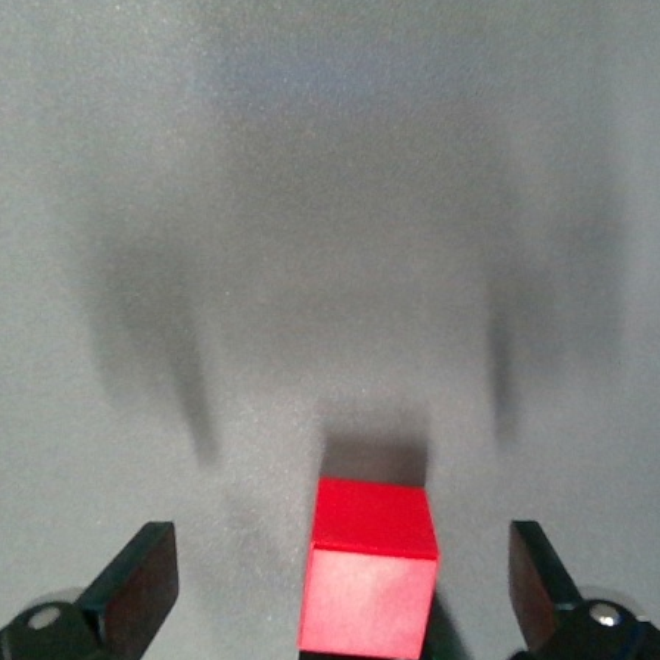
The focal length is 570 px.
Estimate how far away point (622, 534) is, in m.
0.195
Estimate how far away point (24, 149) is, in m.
0.153
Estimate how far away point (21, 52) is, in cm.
14.7
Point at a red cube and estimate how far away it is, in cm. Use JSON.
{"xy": [373, 560], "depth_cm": 14.5}
